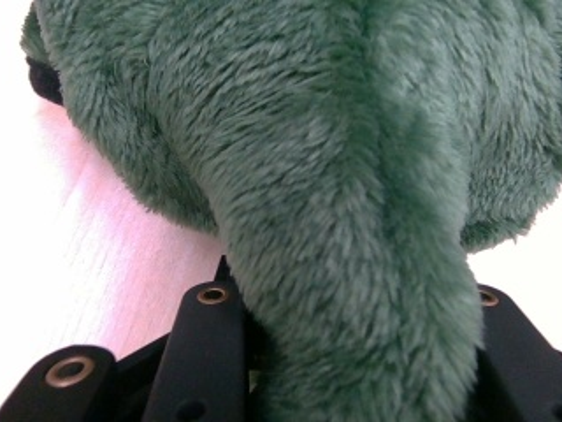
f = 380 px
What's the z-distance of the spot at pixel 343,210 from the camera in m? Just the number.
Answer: 0.065
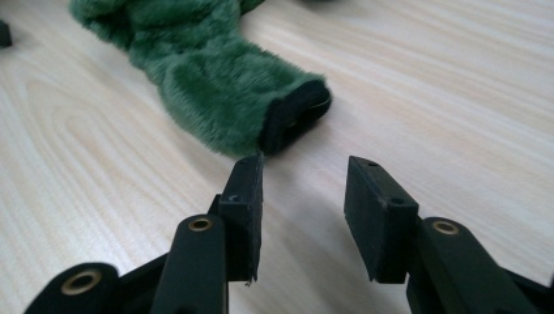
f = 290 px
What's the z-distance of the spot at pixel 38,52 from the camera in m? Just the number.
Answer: 0.201
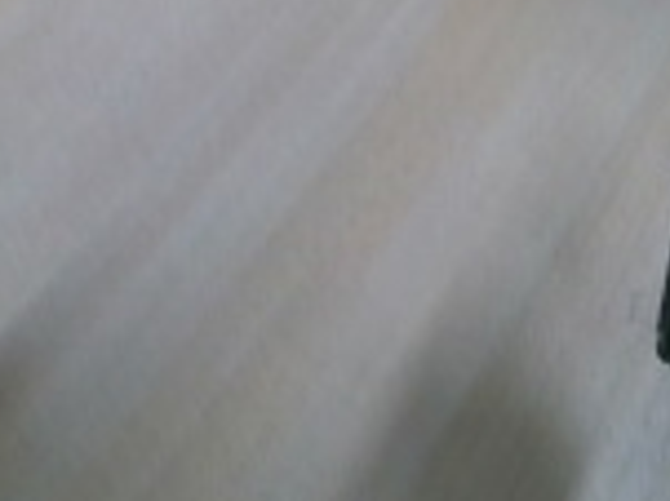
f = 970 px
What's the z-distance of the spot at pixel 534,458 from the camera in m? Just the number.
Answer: 0.120
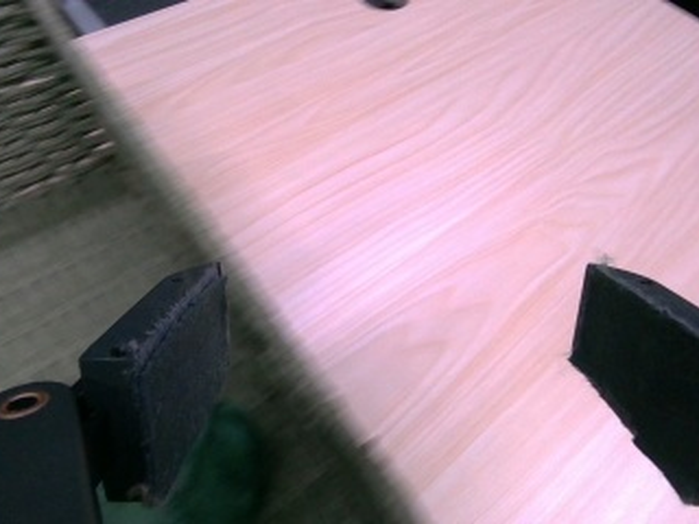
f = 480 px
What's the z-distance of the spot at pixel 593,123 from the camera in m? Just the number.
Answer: 0.377
